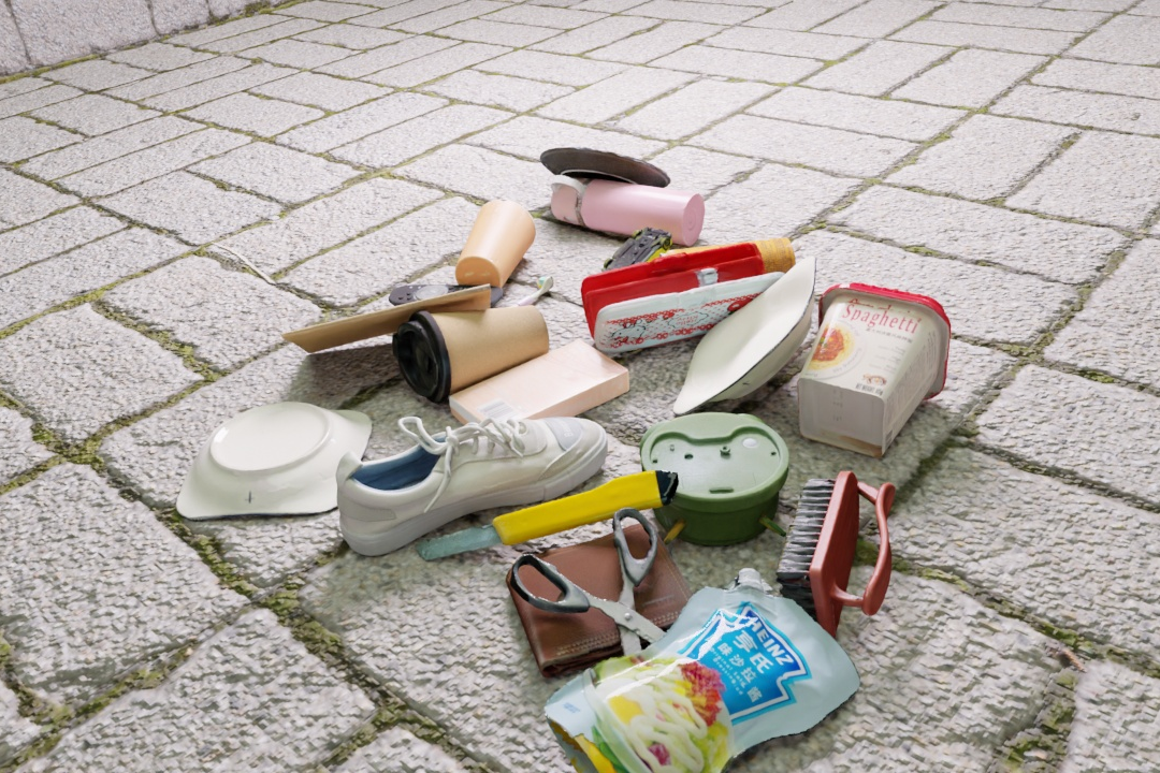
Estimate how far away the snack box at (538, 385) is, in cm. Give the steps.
Edge pixels: (462, 422), (610, 357)
Physical span parallel to the image plane: about 15.7 cm
Span in pixels = sqrt((610 - 462)^2 + (422 - 357)^2) = 162 px
Focal length: about 990 px
Depth = focal length * physical span / span in pixels = 990 * 15.7 / 162 = 95.9 cm
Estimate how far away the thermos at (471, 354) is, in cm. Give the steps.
Edge pixels: (402, 375), (538, 309)
Physical span parallel to the image plane: about 15.2 cm
Span in pixels = sqrt((538 - 402)^2 + (375 - 309)^2) = 151 px
Depth = focal length * physical span / span in pixels = 990 * 15.2 / 151 = 99.7 cm
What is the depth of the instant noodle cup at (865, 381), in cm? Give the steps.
Edge pixels: (895, 289), (852, 451)
Physical span parallel to the image plane: about 14.8 cm
Span in pixels = sqrt((895 - 852)^2 + (451 - 289)^2) = 168 px
Depth = focal length * physical span / span in pixels = 990 * 14.8 / 168 = 87.2 cm
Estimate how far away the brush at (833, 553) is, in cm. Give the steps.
Edge pixels: (834, 478), (833, 636)
Physical span parallel to the image plane: about 11.5 cm
Span in pixels = sqrt((834 - 833)^2 + (636 - 478)^2) = 158 px
Depth = focal length * physical span / span in pixels = 990 * 11.5 / 158 = 72.1 cm
